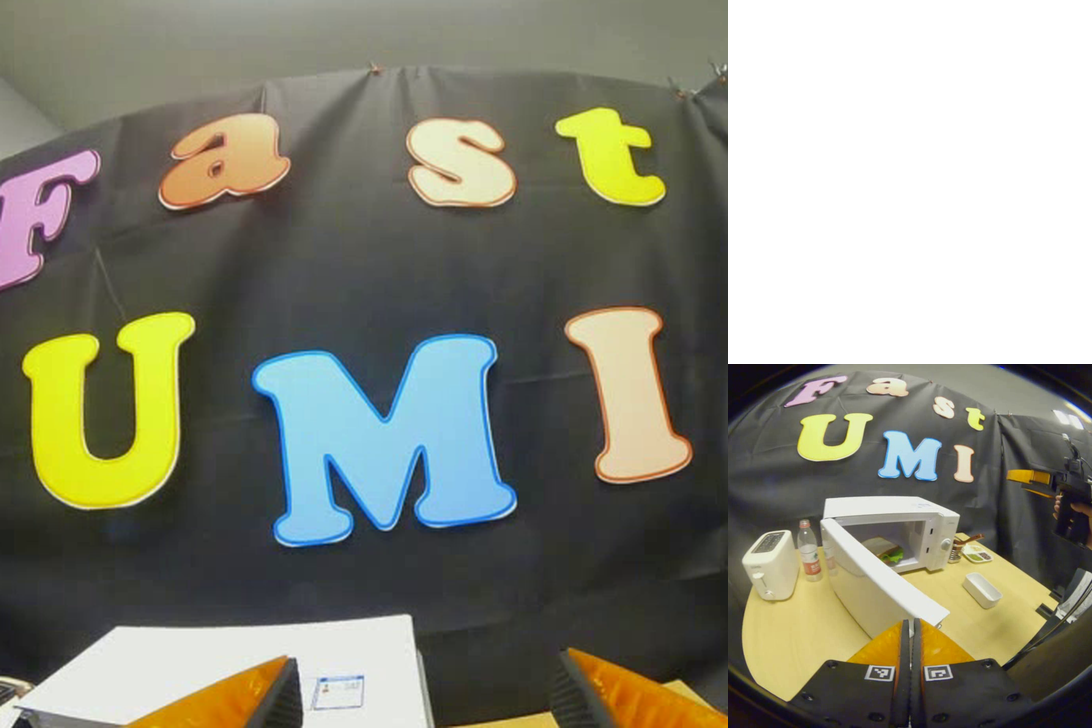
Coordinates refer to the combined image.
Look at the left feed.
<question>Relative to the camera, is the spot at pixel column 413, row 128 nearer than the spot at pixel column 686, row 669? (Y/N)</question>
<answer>N</answer>
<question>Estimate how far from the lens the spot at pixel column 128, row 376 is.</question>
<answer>That's 69.2 cm.</answer>
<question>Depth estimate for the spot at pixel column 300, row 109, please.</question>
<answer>Somewhere near 82.3 cm.</answer>
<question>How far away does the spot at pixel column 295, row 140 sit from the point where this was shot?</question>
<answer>About 79.8 cm.</answer>
